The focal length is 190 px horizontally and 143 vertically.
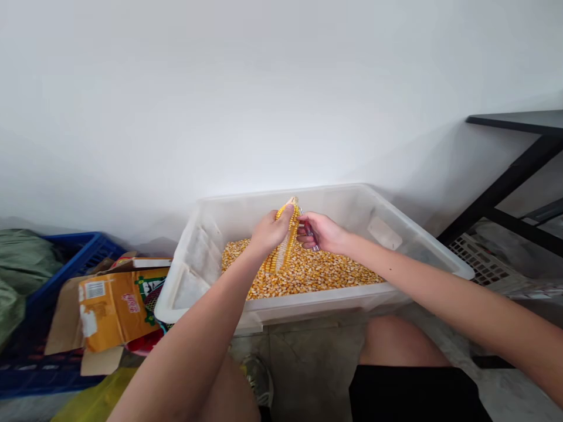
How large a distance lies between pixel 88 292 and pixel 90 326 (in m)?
0.093

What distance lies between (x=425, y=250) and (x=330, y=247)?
0.197 metres

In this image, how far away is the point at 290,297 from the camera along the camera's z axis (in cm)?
28.0

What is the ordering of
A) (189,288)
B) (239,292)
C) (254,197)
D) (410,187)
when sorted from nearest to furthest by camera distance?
(239,292), (189,288), (254,197), (410,187)

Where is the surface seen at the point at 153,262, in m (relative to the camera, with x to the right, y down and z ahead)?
(-0.367, 0.196, 0.525)

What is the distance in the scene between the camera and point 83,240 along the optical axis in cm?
68.0

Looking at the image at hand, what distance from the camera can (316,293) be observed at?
0.281 meters

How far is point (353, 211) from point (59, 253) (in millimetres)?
982

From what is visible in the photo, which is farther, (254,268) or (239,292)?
(254,268)

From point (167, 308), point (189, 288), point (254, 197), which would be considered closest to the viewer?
point (167, 308)

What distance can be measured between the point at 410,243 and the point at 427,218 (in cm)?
50.2

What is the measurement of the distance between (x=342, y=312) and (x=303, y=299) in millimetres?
255

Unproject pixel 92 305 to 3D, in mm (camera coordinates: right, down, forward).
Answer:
(-429, 284, 411)

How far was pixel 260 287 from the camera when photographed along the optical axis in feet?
1.612

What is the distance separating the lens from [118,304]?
17.44 inches

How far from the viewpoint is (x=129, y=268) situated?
495 mm

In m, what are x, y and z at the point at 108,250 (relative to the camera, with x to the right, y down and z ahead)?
(-0.626, 0.193, 0.658)

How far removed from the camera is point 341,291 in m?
0.282

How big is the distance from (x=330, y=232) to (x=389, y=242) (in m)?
0.251

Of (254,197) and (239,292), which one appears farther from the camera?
(254,197)

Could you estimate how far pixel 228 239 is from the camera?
68.2 centimetres

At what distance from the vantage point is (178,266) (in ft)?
1.058

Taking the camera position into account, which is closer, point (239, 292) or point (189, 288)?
point (239, 292)
